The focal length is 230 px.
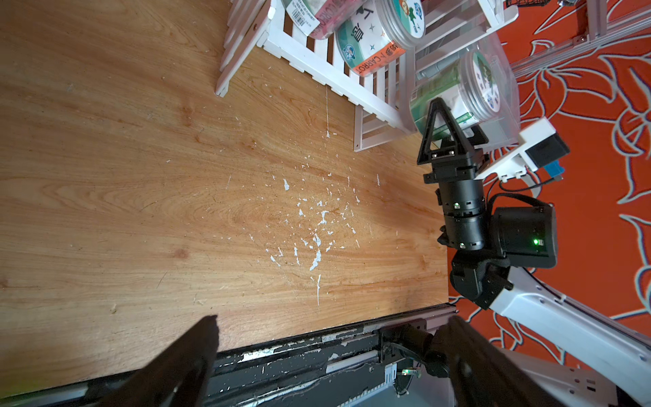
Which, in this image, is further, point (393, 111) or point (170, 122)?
point (393, 111)

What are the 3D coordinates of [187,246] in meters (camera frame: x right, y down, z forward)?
(-0.178, 0.058, 0.286)

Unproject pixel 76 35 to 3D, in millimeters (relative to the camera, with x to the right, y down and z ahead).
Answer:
(-266, -159, 239)

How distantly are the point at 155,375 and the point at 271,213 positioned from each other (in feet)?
0.996

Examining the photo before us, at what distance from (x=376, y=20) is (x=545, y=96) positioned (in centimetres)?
71.7

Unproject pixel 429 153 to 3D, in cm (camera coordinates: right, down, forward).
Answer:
(14.2, -5.7, 32.2)

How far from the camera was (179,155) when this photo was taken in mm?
290

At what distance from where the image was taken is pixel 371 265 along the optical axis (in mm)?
506

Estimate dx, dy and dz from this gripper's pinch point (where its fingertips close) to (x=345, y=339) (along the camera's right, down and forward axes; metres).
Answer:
(0.032, 0.208, 0.347)

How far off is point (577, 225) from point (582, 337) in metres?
0.447

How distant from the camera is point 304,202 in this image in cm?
40.6

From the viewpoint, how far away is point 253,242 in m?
0.341

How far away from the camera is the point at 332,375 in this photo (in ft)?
1.360

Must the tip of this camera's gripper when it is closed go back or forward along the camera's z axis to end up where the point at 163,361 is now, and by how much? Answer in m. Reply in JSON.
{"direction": "back", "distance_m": 0.026}

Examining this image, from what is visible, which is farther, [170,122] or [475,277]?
[475,277]

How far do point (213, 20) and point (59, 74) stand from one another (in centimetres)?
19.3

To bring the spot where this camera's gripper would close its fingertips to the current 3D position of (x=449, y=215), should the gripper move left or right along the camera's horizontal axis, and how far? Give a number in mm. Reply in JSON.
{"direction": "right", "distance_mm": 171}

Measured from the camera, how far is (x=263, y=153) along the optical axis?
0.364 m

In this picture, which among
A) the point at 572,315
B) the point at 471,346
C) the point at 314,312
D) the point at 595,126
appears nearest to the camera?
the point at 471,346

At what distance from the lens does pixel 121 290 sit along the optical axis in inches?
9.61

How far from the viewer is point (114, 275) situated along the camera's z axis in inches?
9.51

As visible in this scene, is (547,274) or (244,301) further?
(547,274)

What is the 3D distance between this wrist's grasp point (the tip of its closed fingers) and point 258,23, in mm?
250

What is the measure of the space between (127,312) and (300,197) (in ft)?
0.840

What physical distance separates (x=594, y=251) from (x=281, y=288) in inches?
29.03

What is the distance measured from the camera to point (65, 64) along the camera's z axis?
233mm

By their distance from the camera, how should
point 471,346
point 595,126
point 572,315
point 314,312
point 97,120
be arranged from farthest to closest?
point 595,126
point 314,312
point 572,315
point 97,120
point 471,346
